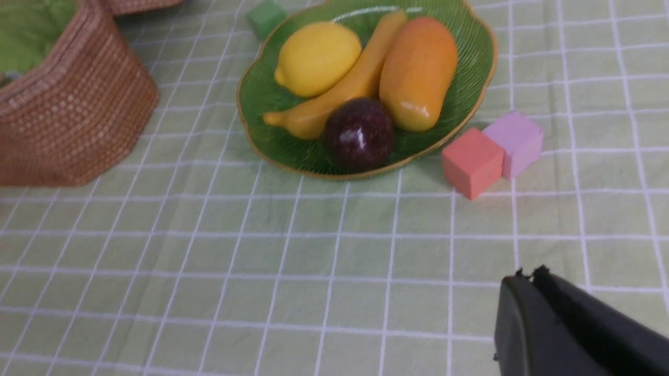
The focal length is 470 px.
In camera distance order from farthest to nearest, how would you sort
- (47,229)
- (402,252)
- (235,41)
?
(235,41) > (47,229) > (402,252)

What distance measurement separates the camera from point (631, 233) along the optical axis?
34.8 centimetres

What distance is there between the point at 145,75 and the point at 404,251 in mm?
372

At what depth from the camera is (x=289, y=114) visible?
45.7 centimetres

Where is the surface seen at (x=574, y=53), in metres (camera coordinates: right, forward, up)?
(0.217, 0.450, 0.135)

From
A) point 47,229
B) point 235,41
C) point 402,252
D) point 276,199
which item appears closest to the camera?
point 402,252

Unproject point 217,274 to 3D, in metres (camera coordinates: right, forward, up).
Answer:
(-0.112, 0.418, -0.069)

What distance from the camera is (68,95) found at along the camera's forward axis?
0.45 meters

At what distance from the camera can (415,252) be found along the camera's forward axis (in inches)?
15.07

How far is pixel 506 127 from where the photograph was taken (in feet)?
1.26

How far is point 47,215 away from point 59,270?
0.08m

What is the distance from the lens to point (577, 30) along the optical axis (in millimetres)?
466

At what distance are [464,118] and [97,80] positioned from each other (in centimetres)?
36.3

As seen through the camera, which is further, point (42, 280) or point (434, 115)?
point (42, 280)

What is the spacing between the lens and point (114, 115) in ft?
1.66

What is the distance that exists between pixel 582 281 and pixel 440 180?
0.14 meters

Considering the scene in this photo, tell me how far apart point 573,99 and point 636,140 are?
6.5cm

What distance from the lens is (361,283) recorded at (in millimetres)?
380

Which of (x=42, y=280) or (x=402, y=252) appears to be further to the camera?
(x=42, y=280)

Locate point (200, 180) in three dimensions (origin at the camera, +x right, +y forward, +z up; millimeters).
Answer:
(-147, 485, 16)

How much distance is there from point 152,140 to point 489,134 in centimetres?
36.9

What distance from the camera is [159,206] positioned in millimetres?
481

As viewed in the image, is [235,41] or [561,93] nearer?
[561,93]
